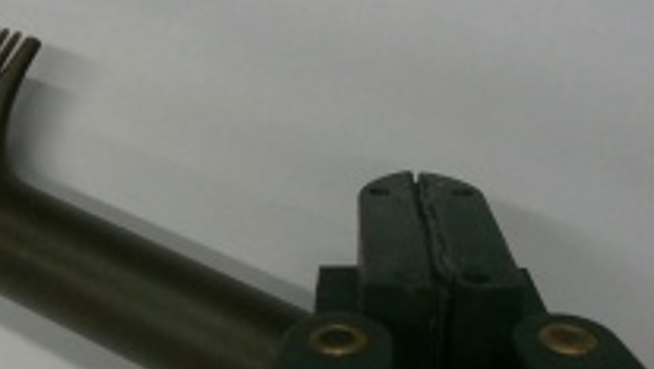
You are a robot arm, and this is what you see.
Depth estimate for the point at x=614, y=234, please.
122 mm.

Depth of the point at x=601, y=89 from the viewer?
133 mm.

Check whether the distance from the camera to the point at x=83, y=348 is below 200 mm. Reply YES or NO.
YES.

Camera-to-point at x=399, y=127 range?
134 mm.

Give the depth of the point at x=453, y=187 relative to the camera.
97 mm.

